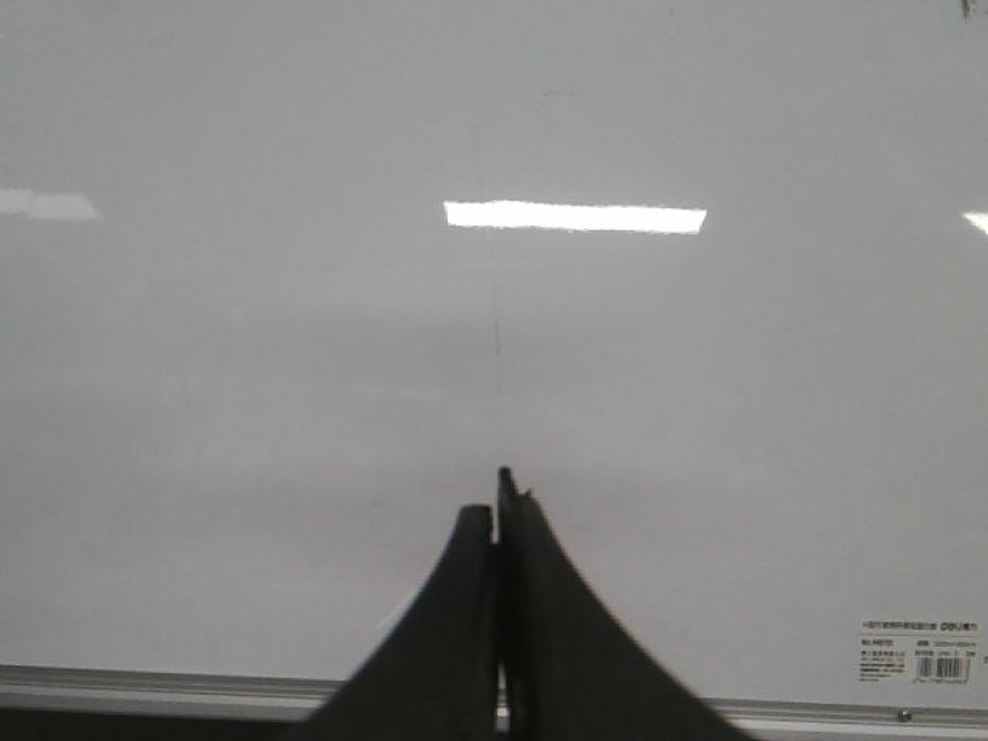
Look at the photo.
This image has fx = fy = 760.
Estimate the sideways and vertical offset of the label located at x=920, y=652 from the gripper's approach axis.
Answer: 7.1 in right, 6.5 in down
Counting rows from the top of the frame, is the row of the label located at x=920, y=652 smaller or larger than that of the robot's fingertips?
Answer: larger
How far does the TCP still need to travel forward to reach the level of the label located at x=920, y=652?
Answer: around 6.5 in
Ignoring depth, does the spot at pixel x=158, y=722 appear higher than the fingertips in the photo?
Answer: no
